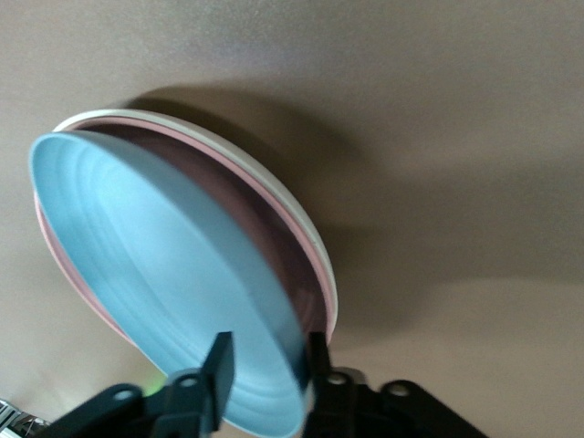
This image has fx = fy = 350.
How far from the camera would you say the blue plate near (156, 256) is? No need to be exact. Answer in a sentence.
I'd say 0.21 m.

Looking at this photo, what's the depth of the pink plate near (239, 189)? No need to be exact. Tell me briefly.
Around 0.17 m.

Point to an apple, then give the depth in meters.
I can't answer that: there isn't an apple in the photo.

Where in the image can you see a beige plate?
(187, 130)

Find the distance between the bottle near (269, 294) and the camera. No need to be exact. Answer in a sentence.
I can't find the bottle in this picture.

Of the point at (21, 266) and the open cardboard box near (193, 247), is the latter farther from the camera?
I can't find the open cardboard box in this picture.

